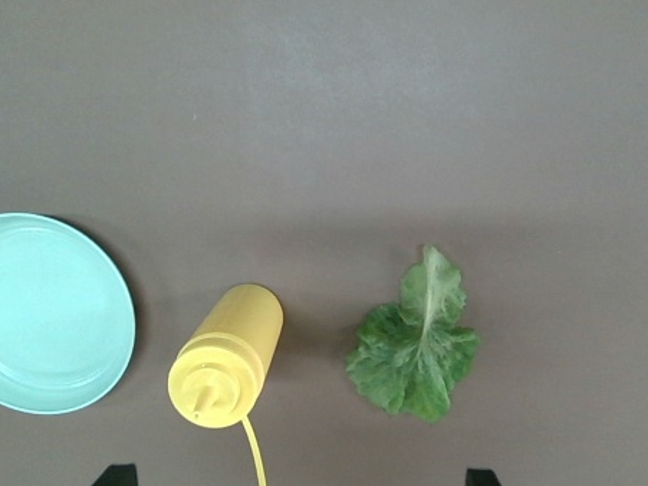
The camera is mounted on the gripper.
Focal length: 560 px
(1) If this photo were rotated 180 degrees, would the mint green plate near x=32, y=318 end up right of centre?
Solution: yes
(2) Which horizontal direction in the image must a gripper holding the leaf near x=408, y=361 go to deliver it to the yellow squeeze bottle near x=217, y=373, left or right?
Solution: left
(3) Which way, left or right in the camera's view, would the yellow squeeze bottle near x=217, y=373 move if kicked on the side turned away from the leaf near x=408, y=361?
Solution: right
